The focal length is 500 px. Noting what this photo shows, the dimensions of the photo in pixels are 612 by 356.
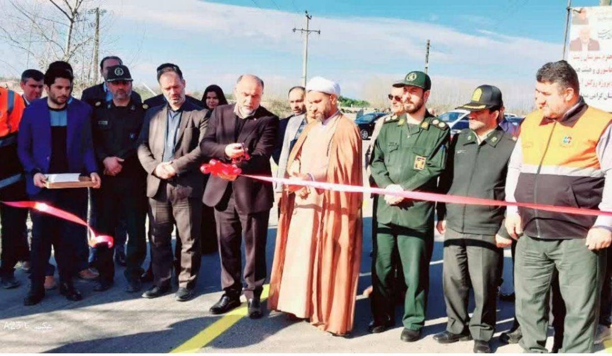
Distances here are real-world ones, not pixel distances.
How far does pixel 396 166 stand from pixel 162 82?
2.25m

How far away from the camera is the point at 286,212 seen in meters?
4.24

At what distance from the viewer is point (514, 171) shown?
3.39m

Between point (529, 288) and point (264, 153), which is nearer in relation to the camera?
point (529, 288)

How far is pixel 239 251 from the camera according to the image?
4543mm

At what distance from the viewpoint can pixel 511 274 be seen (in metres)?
5.44

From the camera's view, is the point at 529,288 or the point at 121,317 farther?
the point at 121,317

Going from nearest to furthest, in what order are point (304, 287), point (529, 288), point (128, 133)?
1. point (529, 288)
2. point (304, 287)
3. point (128, 133)

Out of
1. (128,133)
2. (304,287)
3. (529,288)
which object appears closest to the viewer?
(529,288)

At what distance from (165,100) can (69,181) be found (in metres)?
1.33

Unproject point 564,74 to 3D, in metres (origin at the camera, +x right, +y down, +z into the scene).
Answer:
(1.56, -0.63, 3.04)

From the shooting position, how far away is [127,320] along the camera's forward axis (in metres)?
4.15

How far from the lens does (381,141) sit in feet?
13.4

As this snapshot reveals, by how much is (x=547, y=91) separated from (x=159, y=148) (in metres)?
3.22

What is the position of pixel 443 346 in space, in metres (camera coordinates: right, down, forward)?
(1.03, 1.26, 3.77)

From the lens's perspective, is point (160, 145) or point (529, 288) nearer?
point (529, 288)

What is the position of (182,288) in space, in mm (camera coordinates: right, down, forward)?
(-1138, 1023, 4664)

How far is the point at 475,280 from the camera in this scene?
3740 mm

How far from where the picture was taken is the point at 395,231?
3988 millimetres

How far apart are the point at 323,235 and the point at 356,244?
0.28 meters

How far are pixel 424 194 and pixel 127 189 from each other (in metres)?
2.87

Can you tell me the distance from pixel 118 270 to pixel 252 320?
2007 millimetres

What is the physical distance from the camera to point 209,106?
633 cm
